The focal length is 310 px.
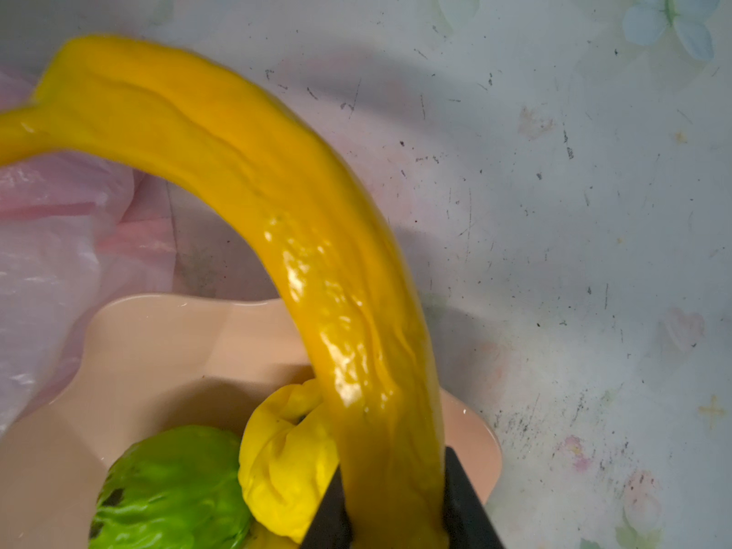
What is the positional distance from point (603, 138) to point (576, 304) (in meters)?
0.128

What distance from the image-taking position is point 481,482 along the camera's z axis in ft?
0.495

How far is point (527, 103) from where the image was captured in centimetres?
23.4

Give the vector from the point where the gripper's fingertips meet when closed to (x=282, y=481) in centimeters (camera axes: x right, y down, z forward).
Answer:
(-4.3, 2.9, 4.1)

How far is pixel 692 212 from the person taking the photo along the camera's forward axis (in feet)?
0.771

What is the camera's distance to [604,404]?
0.715 feet

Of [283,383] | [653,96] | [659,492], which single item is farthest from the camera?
[653,96]

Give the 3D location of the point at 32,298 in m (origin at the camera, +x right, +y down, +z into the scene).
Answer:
(-0.126, 0.009, 0.130)

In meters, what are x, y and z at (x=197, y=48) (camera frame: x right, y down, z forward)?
(-0.110, -0.140, 0.223)

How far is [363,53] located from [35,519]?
12.05 inches

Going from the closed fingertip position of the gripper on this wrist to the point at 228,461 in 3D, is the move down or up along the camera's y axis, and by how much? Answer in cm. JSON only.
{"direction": "down", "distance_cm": 3.3}

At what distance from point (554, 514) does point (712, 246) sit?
0.798 ft

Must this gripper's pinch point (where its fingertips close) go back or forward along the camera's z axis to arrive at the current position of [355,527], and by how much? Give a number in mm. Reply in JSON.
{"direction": "back", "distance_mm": 26}

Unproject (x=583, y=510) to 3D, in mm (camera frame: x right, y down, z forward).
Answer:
(162, 165, 210)

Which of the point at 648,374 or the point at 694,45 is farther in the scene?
the point at 694,45

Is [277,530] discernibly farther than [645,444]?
No

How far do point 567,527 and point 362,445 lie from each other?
254mm

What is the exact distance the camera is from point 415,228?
0.221m

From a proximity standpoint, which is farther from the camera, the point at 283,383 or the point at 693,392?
the point at 693,392

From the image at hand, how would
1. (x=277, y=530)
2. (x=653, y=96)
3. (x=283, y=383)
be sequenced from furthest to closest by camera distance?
1. (x=653, y=96)
2. (x=283, y=383)
3. (x=277, y=530)

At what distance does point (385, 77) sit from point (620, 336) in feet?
0.841

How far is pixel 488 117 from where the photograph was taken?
23.1 centimetres

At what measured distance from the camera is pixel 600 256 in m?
0.227

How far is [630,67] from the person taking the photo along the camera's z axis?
0.792ft

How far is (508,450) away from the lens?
211 millimetres

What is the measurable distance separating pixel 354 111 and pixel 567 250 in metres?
0.187

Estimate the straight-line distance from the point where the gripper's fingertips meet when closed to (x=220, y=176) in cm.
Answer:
8.5
